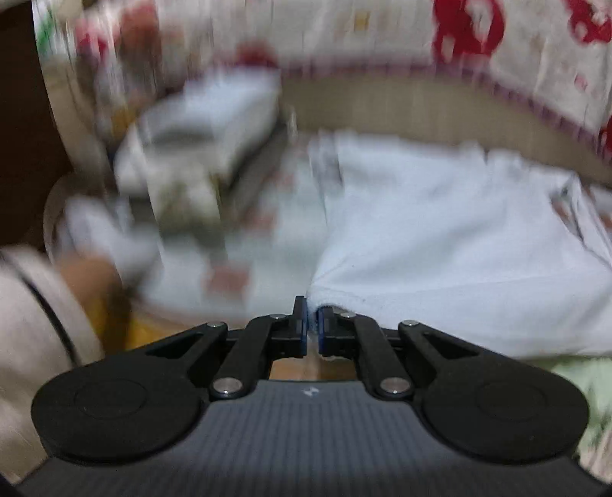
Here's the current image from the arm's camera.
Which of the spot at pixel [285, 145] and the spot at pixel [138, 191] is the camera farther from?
the spot at pixel [285, 145]
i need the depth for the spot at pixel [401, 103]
around 611 millimeters
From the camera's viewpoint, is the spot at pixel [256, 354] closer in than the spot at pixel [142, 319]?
yep
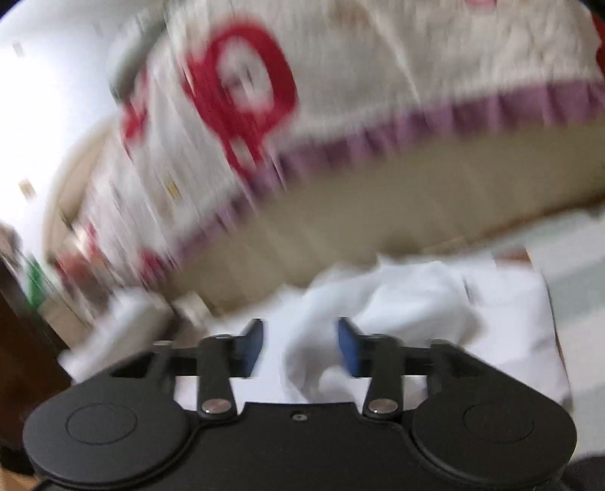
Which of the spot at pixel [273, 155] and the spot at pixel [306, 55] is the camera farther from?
the spot at pixel [273, 155]
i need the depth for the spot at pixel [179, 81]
around 359 millimeters
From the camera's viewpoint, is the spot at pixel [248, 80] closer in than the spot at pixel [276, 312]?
yep
